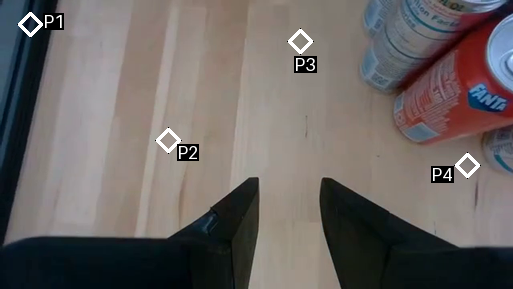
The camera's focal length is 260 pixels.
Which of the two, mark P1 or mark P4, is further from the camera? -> mark P1
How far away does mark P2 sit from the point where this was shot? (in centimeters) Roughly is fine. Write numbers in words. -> twenty-eight centimetres
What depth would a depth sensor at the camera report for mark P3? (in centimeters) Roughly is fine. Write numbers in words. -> twenty-eight centimetres
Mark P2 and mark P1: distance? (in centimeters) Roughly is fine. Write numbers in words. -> twenty-one centimetres
